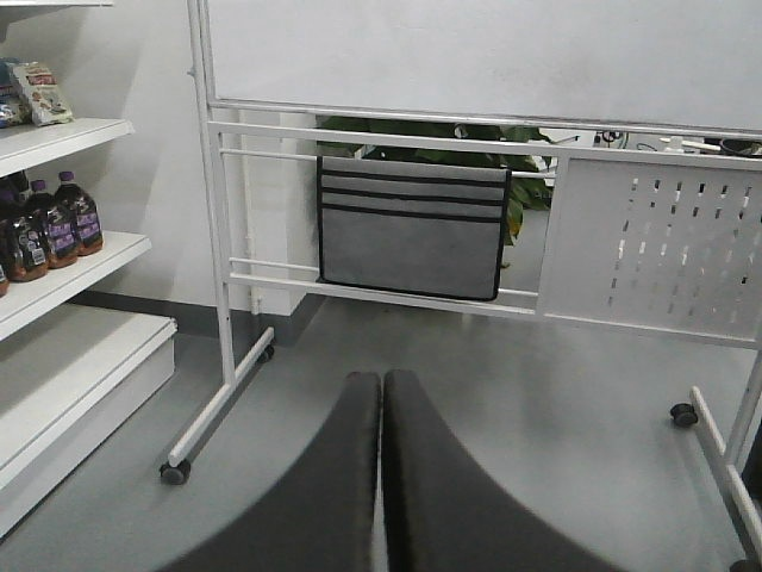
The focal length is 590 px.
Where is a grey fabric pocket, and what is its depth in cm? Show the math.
Pixel: (406, 227)
Edge pixels: (319, 222), (503, 236)
Size in pixels = sqrt((503 - 319)^2 + (236 - 222)^2) = 185 px
Actual size: about 40.1 cm
Distance from the camera = focal length * actual size / size in pixels = 590 * 40.1 / 185 = 127.9 cm
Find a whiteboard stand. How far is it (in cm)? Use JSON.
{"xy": [655, 244], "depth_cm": 116.6}
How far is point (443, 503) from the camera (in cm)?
7.2
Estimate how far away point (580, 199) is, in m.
1.164
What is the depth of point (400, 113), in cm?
117.8
